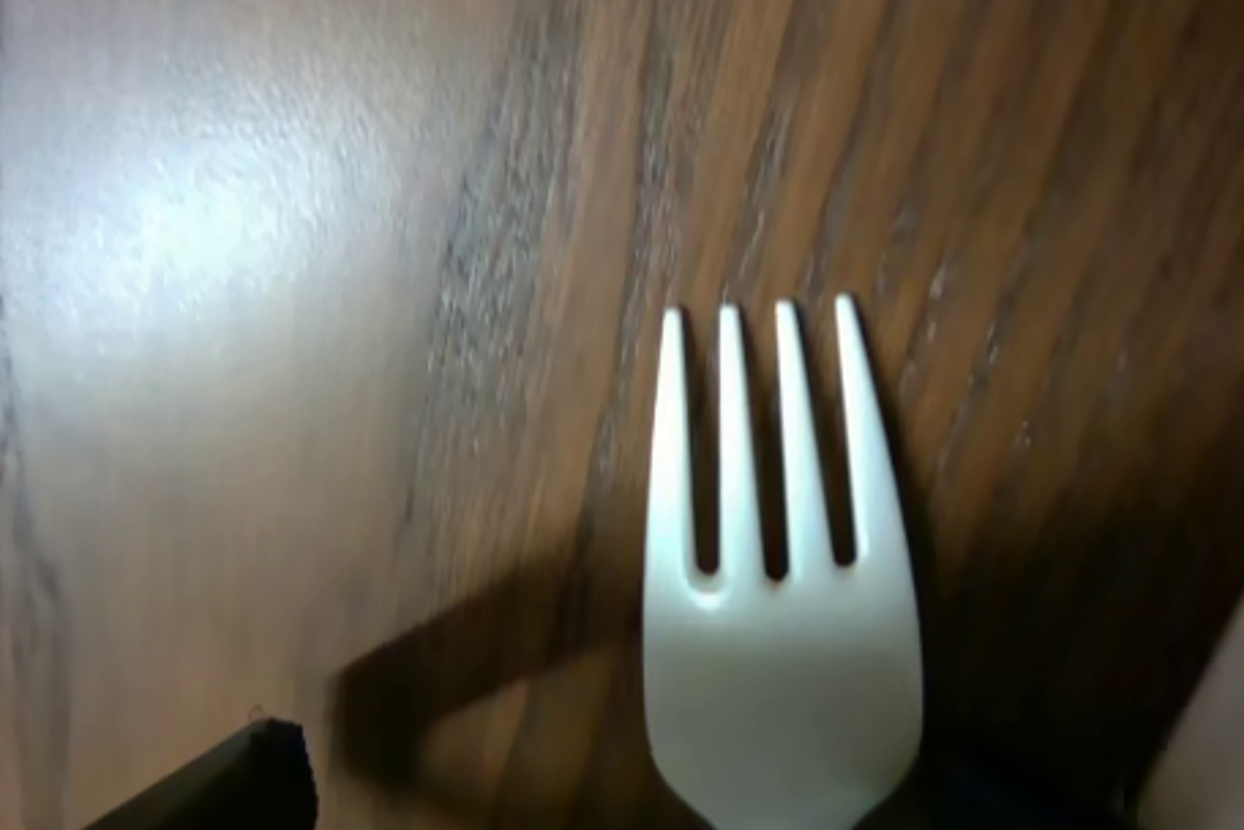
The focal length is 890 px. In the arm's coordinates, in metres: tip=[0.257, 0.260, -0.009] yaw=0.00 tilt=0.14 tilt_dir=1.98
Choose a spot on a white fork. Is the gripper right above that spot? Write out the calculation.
White fork: at (787, 621)
Going straight down, the gripper lands at: (600, 752)
Offset right in the image ≈ 0.018 m
Offset up in the image ≈ 0.020 m
Image right, in the arm's axes = (cos(yaw), sin(yaw)) = (cos(0.00), sin(0.00)) = (1.000, 0.000)
Image up, in the arm's axes = (-sin(yaw), cos(yaw)) = (0.000, 1.000)
Move = offset right × image right + offset up × image up = 0.018 × (1.000, 0.000) + 0.020 × (0.000, 1.000) = (0.018, 0.020) m
New position = tip + move = (0.257, 0.260) + (0.018, 0.020) = (0.275, 0.280) m
Distance to move = √(0.018² + 0.020²) = 0.027 m
Lined up (within 0.02 m)? 0.027 ≥ 0.02, so no
